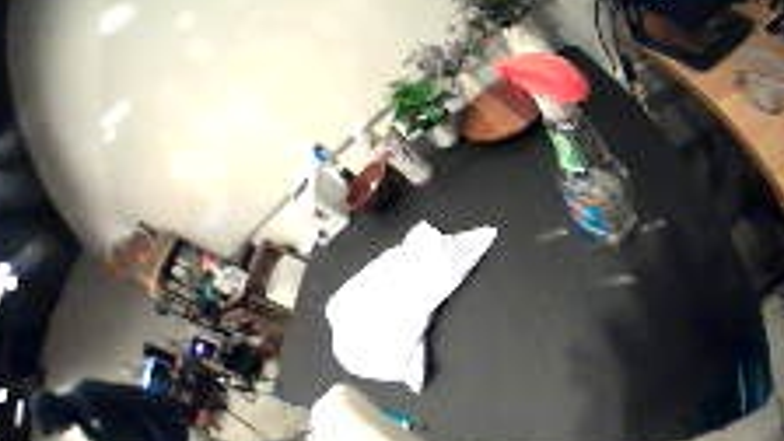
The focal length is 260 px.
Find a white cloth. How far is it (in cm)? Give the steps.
Location: (383, 309)
Opposite edges: (359, 376), (431, 228)
Size in pixels = sqrt((431 - 359)^2 + (376 - 228)^2) = 165 px
True size ≈ 34.3 cm
Distance = focal length * true size / size in pixels = 260 * 34.3 / 165 = 54.0 cm
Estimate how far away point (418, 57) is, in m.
0.664
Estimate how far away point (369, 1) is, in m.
0.615
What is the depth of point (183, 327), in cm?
406.0
